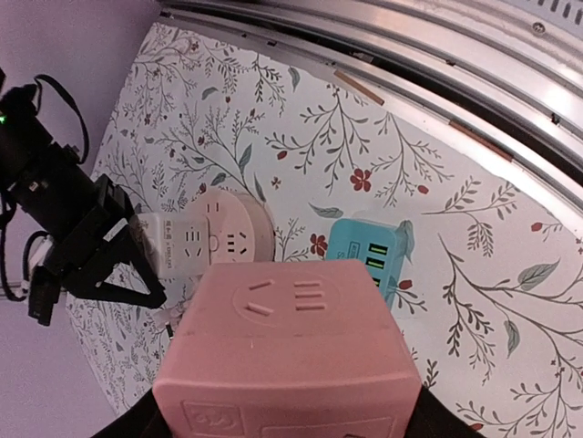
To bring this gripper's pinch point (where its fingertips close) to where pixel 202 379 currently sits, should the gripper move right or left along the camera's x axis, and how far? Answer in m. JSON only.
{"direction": "left", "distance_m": 0.018}

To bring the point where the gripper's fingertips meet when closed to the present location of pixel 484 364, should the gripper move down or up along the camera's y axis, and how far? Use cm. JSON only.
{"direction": "down", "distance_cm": 5.5}

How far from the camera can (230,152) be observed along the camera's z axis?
1.026 feet

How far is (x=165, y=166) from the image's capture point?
37.9cm

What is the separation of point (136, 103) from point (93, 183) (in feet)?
0.950

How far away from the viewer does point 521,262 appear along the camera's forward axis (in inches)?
6.58

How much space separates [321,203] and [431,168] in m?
0.093

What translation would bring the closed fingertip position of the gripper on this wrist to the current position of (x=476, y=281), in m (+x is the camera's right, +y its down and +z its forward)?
(0.129, -0.006, 0.091)

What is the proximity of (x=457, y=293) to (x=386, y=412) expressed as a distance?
0.165m

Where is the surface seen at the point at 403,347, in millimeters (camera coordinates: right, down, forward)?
(27, 31, 65)

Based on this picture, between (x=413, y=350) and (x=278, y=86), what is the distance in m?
0.261

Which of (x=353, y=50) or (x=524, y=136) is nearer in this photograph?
(x=524, y=136)

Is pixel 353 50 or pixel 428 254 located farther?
pixel 353 50

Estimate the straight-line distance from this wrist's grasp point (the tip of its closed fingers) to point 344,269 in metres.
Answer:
0.040

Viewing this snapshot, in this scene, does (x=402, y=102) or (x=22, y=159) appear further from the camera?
(x=402, y=102)

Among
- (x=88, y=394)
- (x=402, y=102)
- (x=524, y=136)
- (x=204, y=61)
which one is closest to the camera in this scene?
(x=524, y=136)

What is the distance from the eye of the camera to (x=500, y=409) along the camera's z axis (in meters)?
0.162

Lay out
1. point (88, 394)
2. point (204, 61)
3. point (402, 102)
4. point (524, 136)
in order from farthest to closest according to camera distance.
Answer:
point (88, 394) > point (204, 61) > point (402, 102) > point (524, 136)

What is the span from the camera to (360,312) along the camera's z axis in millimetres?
78

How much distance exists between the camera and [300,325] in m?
0.074

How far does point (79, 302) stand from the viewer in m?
0.566

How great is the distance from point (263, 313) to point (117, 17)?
0.628m

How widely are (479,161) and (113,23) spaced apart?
62.3cm

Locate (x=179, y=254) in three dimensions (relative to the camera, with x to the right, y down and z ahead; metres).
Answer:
(-0.095, 0.035, 0.258)

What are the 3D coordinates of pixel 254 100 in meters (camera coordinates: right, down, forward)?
(-0.035, -0.115, 0.299)

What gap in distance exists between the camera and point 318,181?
0.841 ft

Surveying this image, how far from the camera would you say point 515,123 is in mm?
182
